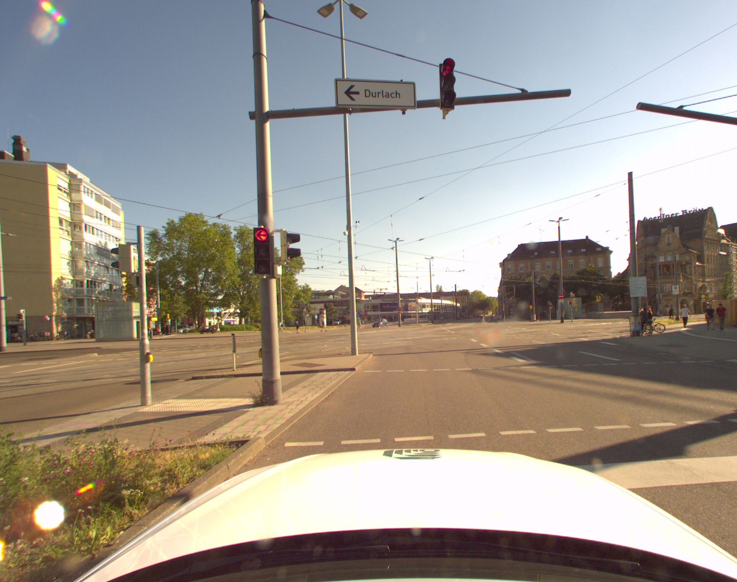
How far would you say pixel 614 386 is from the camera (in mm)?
6836

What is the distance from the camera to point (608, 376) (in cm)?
805

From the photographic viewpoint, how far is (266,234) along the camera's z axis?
643cm

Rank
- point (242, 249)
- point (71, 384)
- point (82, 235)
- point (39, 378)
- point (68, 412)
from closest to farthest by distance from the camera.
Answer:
point (68, 412) < point (71, 384) < point (39, 378) < point (82, 235) < point (242, 249)

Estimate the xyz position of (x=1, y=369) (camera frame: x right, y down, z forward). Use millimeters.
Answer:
(-14741, 3215, 15772)

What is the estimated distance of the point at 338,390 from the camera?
24.6 feet

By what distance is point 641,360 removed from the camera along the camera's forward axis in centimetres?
1070

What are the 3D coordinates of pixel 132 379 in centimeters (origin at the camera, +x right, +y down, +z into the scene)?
(-685, 261, 1096)

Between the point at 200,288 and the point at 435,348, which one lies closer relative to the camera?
the point at 435,348

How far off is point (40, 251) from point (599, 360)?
6394 centimetres

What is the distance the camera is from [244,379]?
974 centimetres

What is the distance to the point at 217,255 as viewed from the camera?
187ft

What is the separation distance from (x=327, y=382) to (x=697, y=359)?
1256 cm

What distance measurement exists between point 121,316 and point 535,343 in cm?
4276

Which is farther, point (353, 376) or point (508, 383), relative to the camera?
point (353, 376)

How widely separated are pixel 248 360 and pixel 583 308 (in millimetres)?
68923

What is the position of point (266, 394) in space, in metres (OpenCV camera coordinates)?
(-1.81, 1.87, 6.46)

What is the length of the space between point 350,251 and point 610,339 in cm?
1639

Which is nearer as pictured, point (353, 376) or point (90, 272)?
point (353, 376)

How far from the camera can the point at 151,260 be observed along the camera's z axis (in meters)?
59.9

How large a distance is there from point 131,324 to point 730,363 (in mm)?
48823

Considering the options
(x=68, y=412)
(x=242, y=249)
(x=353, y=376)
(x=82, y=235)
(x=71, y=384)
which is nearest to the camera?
(x=68, y=412)

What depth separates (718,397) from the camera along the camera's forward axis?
5612 mm
